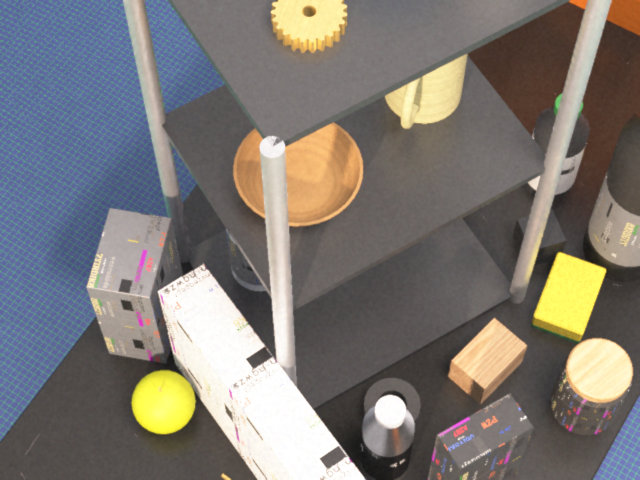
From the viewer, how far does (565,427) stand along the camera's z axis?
5.040 ft

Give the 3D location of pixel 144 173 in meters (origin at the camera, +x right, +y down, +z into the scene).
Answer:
(-0.308, -0.117, 2.473)

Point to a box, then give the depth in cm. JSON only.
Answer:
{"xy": [134, 283], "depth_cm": 143.4}

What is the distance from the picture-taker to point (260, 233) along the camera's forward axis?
4.332 feet

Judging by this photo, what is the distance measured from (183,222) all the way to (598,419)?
49.8 centimetres

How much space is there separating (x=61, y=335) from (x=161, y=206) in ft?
0.94

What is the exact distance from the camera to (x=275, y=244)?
3.756 ft

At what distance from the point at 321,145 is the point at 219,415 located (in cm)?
33.6

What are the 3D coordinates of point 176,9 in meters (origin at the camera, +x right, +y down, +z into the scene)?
(-0.111, -0.178, 1.089)

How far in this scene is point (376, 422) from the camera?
4.597ft

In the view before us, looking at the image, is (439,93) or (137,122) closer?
(439,93)

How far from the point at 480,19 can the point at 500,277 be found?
1.923 feet

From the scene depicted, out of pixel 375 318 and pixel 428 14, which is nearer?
pixel 428 14

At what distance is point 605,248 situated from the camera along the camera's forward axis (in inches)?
62.17

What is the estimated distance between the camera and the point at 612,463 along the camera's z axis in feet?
7.30

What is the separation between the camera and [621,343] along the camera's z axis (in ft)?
5.22

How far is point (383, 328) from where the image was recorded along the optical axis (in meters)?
1.59

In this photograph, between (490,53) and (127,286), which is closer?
(127,286)

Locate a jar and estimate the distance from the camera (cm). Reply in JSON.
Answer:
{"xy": [591, 386], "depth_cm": 144.9}
